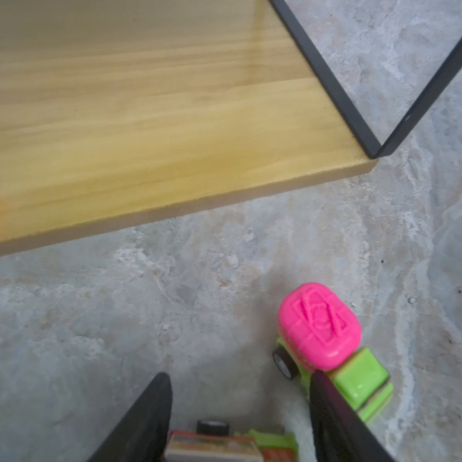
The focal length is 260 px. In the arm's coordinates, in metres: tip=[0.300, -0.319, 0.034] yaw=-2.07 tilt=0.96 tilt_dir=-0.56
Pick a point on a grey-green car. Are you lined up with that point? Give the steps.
Grey-green car: pixel (278, 441)
Going straight down, the gripper lands at: (234, 386)
Error right in the picture ≈ 0.016 m
Error up in the picture ≈ -0.016 m
Picture right, in the arm's axes = (cos(yaw), sin(yaw)) = (cos(-2.07), sin(-2.07)) = (-0.479, -0.878)
Picture up, in the arm's axes = (-sin(yaw), cos(yaw)) = (0.878, -0.479)
Move = error right × picture right + error up × picture up = 0.016 × (-0.479, -0.878) + (-0.016) × (0.878, -0.479) = (-0.022, -0.006) m
Target = tip + move = (0.300, -0.319) + (-0.022, -0.006) = (0.278, -0.325) m
Distance to move = √((-0.022)² + (-0.006)²) = 0.023 m
Lined up (within 0.02 m)? 0.023 ≥ 0.02, so no
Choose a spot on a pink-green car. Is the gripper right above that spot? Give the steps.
Pink-green car: pixel (321, 327)
Going straight down, the gripper lands at: (234, 386)
Error right in the picture ≈ 0.029 m
Error up in the picture ≈ 0.017 m
Picture right, in the arm's axes = (cos(yaw), sin(yaw)) = (cos(-2.07), sin(-2.07)) = (-0.479, -0.878)
Picture up, in the arm's axes = (-sin(yaw), cos(yaw)) = (0.878, -0.479)
Move = error right × picture right + error up × picture up = 0.029 × (-0.479, -0.878) + 0.017 × (0.878, -0.479) = (0.001, -0.034) m
Target = tip + move = (0.300, -0.319) + (0.001, -0.034) = (0.301, -0.353) m
Distance to move = √(0.001² + (-0.034)²) = 0.034 m
Lined up (within 0.02 m)? 0.034 ≥ 0.02, so no
